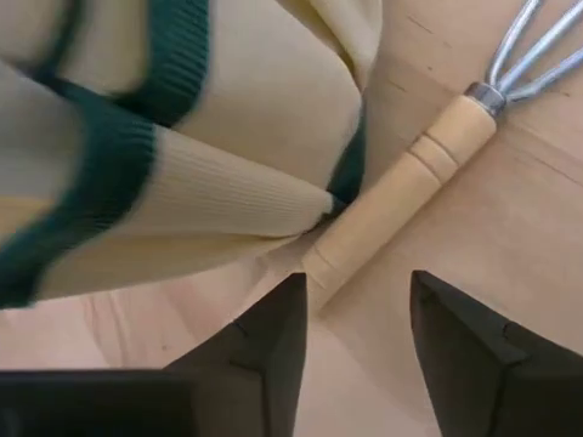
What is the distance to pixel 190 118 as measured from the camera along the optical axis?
0.221 feet

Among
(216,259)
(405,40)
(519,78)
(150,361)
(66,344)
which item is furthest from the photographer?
(66,344)

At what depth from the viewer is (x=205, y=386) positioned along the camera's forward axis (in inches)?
1.39

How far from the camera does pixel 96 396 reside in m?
0.036

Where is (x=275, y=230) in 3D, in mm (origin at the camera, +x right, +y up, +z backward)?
(-4, -3, -101)

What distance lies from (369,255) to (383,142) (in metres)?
0.042

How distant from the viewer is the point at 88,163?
5.6 centimetres

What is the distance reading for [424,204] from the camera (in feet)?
0.419

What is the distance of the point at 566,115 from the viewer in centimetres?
11.0

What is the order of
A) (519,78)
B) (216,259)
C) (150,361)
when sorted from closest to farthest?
(216,259) → (519,78) → (150,361)

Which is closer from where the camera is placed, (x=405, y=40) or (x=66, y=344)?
(x=405, y=40)

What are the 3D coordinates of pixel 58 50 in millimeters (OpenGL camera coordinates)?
(-31, 23, -56)

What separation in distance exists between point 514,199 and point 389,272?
0.045 meters

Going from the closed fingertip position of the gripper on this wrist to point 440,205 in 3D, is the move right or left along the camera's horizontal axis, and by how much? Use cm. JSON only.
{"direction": "right", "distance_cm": 2.9}

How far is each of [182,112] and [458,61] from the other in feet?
0.343

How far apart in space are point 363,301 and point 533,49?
97 millimetres

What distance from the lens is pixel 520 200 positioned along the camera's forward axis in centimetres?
11.3

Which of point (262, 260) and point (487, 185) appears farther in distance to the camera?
point (262, 260)

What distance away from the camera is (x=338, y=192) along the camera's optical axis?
0.125 meters

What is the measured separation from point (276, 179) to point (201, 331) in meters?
0.100

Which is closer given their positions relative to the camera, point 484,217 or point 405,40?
point 484,217

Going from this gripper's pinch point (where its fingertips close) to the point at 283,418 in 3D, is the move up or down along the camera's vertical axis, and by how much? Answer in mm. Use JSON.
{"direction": "down", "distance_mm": 18}

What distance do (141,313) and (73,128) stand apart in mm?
146

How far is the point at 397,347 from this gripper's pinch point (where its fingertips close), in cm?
3.2

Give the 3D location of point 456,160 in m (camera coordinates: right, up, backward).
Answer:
(0.050, 0.017, -0.115)

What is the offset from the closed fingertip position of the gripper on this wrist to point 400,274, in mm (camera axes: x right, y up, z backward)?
(17, 0, -20)

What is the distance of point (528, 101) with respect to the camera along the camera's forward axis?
11.6 centimetres
